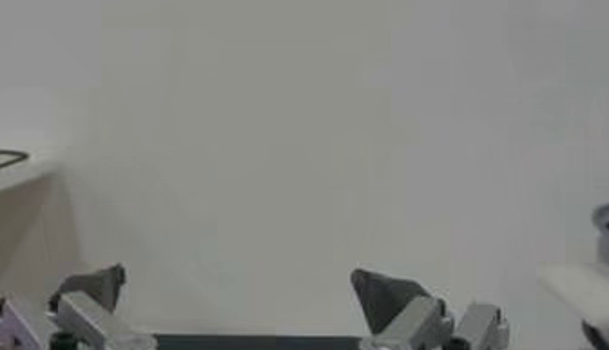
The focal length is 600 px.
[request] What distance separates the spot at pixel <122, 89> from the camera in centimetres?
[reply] 67.1 centimeters or so.
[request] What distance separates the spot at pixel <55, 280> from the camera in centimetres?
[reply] 71.0 centimeters or so.
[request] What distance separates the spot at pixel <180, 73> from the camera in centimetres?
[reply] 66.7 centimeters or so.
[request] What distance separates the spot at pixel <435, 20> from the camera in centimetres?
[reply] 65.3 centimeters or so.
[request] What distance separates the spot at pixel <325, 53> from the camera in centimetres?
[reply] 66.0 centimeters or so.
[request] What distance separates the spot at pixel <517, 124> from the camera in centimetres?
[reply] 66.7 centimeters or so.
